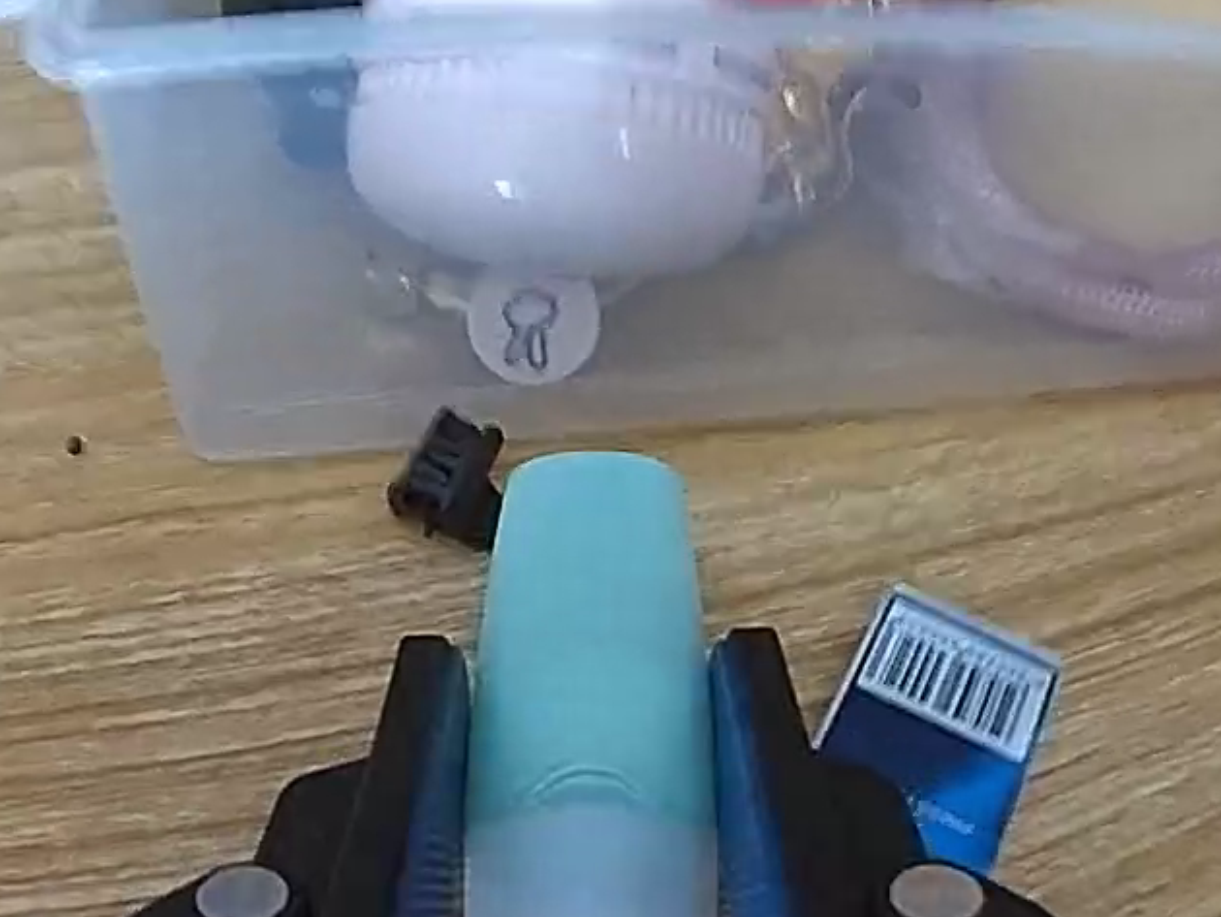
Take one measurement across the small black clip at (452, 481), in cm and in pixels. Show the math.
True span ≈ 1.6 cm
Opposite edges: (434, 536), (471, 424)
Apparent span = √((471 - 434)² + (536 - 424)²) = 118 px
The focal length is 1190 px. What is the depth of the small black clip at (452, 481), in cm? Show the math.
Distance = focal length × true span / apparent span = 1190 × 1.6 / 118 = 16.1 cm
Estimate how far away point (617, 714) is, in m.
0.11
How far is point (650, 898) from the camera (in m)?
0.10
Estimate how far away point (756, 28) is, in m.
0.12
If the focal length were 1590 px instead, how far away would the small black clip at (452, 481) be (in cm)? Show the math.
Distance = focal length × true span / apparent span = 1590 × 1.6 / 118 = 21.6 cm
